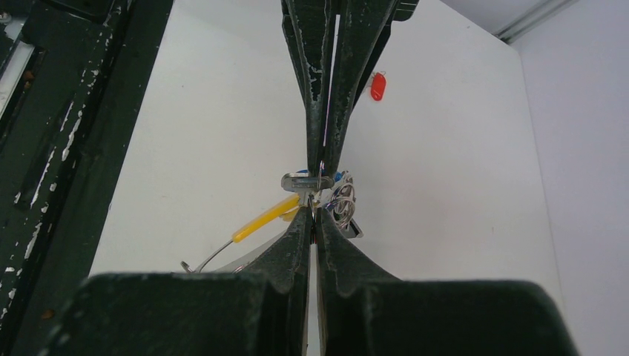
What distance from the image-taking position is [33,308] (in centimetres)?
23.7

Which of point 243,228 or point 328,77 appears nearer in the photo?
point 328,77

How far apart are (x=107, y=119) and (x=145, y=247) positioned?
4.95 inches

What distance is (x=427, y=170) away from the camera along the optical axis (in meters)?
0.477

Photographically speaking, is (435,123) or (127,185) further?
(435,123)

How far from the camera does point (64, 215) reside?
0.260 m

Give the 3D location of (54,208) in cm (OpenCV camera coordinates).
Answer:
(-21.2, 2.4, 25.4)

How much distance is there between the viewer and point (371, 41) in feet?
0.352

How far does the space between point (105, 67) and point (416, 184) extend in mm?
394

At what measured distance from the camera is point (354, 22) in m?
0.106

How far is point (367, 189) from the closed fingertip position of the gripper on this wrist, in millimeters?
270

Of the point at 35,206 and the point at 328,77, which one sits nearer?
the point at 328,77

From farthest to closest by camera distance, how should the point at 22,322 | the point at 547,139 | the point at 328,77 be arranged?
the point at 547,139, the point at 22,322, the point at 328,77

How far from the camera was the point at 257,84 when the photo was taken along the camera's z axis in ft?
1.229

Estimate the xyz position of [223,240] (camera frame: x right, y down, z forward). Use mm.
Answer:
(-91, 60, 308)

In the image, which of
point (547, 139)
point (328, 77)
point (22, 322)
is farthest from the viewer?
point (547, 139)

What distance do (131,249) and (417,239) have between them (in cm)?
33.4

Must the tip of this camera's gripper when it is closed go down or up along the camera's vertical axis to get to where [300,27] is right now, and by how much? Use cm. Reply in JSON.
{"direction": "up", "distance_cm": 6.8}

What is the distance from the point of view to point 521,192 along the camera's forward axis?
582mm

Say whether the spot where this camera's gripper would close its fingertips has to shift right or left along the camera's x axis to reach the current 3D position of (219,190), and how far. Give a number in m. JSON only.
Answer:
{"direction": "left", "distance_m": 0.096}

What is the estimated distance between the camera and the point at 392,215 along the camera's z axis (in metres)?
0.420

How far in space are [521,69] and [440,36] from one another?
0.262 m

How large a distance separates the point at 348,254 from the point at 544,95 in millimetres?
765

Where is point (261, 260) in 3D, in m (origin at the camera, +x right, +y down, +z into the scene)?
(-0.015, 0.022, 0.086)

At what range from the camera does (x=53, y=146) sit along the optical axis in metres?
0.261

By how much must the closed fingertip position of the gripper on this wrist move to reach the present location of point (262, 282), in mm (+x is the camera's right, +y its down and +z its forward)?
(-4, -6, -116)

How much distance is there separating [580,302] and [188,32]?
718mm
